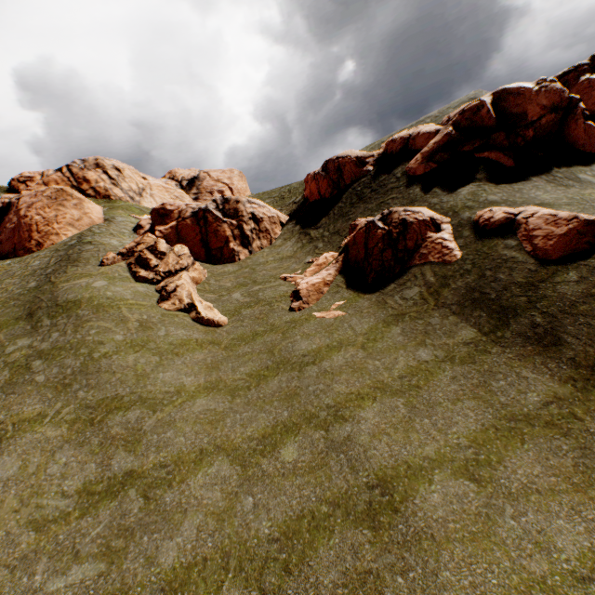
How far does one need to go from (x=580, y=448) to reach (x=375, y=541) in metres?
6.07

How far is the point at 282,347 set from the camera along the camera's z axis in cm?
1461

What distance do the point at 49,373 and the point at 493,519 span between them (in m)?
17.0

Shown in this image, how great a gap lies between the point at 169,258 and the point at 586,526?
22817 millimetres

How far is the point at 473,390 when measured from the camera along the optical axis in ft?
33.6

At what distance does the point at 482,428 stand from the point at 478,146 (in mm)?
18616

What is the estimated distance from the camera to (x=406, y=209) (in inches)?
690

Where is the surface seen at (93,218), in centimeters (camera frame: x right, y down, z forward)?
(-1948, -759, 2841)

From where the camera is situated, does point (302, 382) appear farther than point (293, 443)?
Yes

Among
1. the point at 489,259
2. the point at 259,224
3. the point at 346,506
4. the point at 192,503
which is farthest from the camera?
the point at 259,224

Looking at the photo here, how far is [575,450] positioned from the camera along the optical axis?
8008mm

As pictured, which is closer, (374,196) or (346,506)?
(346,506)

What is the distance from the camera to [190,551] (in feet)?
26.1

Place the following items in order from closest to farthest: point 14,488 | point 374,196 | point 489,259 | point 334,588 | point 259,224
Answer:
point 334,588
point 14,488
point 489,259
point 374,196
point 259,224

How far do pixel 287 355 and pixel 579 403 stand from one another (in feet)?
33.7

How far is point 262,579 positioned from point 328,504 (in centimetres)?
229

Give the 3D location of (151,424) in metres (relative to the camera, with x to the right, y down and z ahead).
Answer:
(-5.61, 4.86, 11.40)

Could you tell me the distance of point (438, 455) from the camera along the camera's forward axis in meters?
8.70

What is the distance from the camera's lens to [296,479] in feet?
29.8

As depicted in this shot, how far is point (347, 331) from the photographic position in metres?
14.7

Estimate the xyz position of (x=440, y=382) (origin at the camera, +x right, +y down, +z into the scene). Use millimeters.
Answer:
(5194, 3096, 10828)

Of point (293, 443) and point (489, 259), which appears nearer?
point (293, 443)

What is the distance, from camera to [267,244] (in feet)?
91.8
